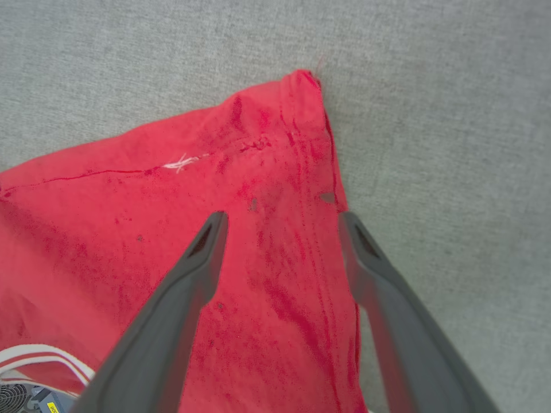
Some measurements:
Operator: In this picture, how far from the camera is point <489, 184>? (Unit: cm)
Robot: About 13.5 cm.
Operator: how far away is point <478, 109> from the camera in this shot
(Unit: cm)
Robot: 13.0 cm from the camera.
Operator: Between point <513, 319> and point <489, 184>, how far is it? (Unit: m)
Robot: Somewhere around 0.078 m.
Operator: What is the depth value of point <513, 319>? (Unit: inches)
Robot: The depth is 5.8 in.
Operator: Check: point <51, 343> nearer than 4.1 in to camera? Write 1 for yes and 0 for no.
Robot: 0
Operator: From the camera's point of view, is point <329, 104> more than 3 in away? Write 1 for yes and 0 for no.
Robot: 1
